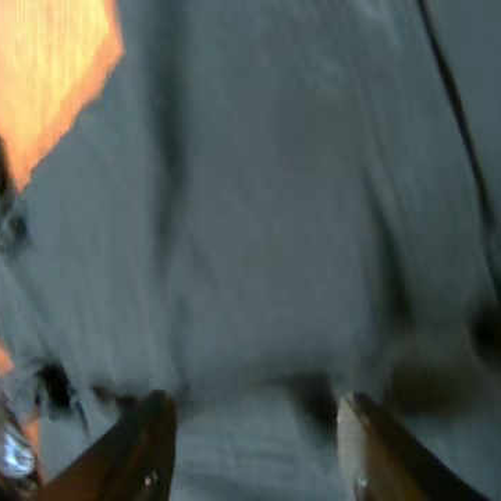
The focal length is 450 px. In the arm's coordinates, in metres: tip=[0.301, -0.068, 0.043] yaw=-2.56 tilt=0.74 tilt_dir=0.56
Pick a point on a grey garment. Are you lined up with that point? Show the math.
Grey garment: pixel (311, 188)
Spot straight below the gripper: (388, 310)
Error right in the picture ≈ -0.031 m
Error up in the picture ≈ 0.031 m
Picture right, in the arm's axes = (cos(yaw), sin(yaw)) = (cos(-2.56), sin(-2.56)) = (-0.836, -0.549)
Picture up, in the arm's axes = (-sin(yaw), cos(yaw)) = (0.549, -0.836)
Move = error right × picture right + error up × picture up = -0.031 × (-0.836, -0.549) + 0.031 × (0.549, -0.836) = (0.043, -0.009) m
New position = tip + move = (0.301, -0.068) + (0.043, -0.009) = (0.344, -0.077) m
Distance to move = √(0.043² + (-0.009)²) = 0.044 m
Lined up (within 0.02 m)? 0.044 ≥ 0.02, so no
